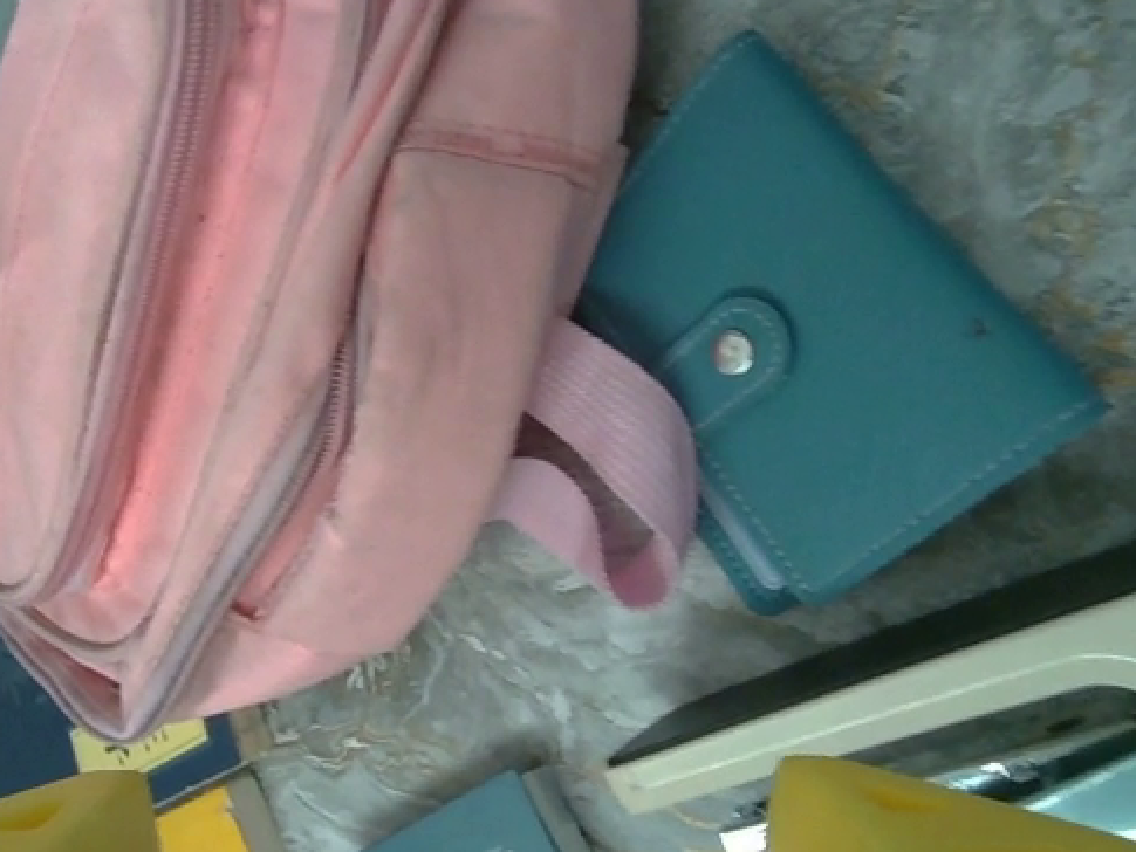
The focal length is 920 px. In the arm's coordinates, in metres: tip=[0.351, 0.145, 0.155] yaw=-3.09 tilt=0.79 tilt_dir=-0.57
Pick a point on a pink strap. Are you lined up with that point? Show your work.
Pink strap: pixel (600, 448)
Spot straight below the gripper: (860, 606)
Error right in the picture ≈ -0.047 m
Error up in the picture ≈ 0.035 m
Picture right, in the arm's axes = (cos(yaw), sin(yaw)) = (cos(-3.09), sin(-3.09)) = (-0.999, -0.052)
Picture up, in the arm's axes = (-sin(yaw), cos(yaw)) = (0.052, -0.999)
Move = error right × picture right + error up × picture up = -0.047 × (-0.999, -0.052) + 0.035 × (0.052, -0.999) = (0.049, -0.033) m
Target = tip + move = (0.351, 0.145) + (0.049, -0.033) = (0.400, 0.112) m
Distance to move = √(0.049² + (-0.033)²) = 0.059 m
Lined up (within 0.02 m)? 0.059 ≥ 0.02, so no
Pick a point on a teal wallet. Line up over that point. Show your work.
Teal wallet: pixel (870, 392)
Spot straight below the gripper: (860, 606)
Error right in the picture ≈ 0.008 m
Error up in the picture ≈ 0.046 m
Picture right, in the arm's axes = (cos(yaw), sin(yaw)) = (cos(-3.09), sin(-3.09)) = (-0.999, -0.052)
Picture up, in the arm's axes = (-sin(yaw), cos(yaw)) = (0.052, -0.999)
Move = error right × picture right + error up × picture up = 0.008 × (-0.999, -0.052) + 0.046 × (0.052, -0.999) = (-0.006, -0.046) m
Target = tip + move = (0.351, 0.145) + (-0.006, -0.046) = (0.345, 0.099) m
Distance to move = √((-0.006)² + (-0.046)²) = 0.046 m
Already lined up (within 0.02 m)? 0.046 ≥ 0.02, so no
